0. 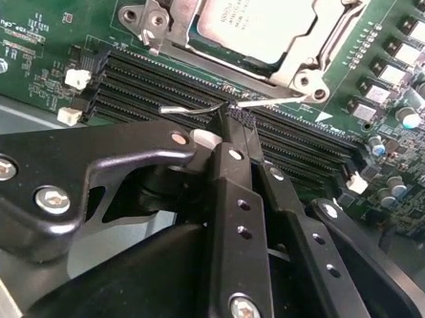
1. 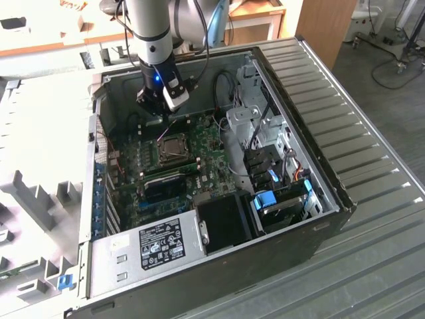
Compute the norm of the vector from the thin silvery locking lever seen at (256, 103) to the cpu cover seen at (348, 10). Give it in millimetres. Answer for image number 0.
56 millimeters.
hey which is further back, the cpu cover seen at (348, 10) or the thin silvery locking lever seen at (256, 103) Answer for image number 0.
The thin silvery locking lever.
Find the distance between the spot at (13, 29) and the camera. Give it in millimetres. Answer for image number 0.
166 millimeters.
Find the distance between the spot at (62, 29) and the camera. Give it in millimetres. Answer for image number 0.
165 millimeters.
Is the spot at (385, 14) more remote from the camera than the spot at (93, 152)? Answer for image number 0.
Yes.
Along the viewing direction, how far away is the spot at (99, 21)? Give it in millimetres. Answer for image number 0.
163 millimeters.
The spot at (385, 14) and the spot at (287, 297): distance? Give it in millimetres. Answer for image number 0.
131 millimeters.
